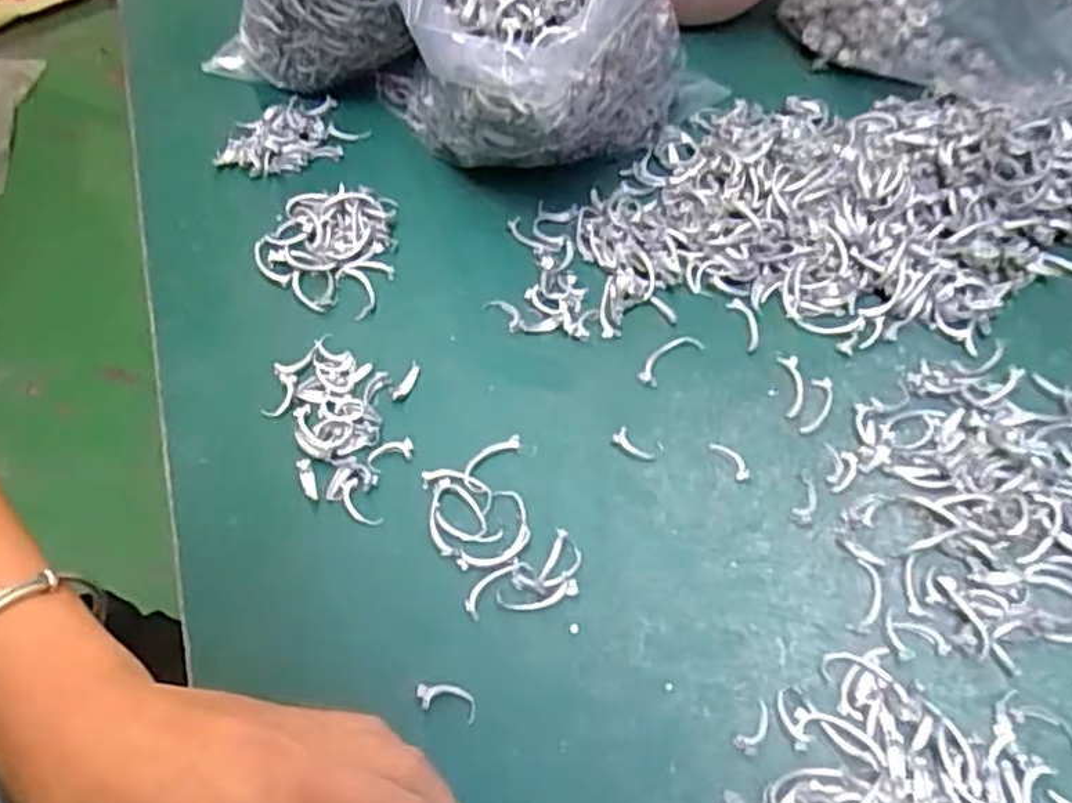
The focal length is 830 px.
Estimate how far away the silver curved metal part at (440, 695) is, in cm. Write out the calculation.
Edges: (414, 692), (475, 707)
True size ≈ 2.3 cm
Apparent size = √((475 - 414)² + (707 - 692)²) = 63 px
Distance from the camera = focal length × true size / apparent size = 830 × 2.3 / 63 = 30.3 cm
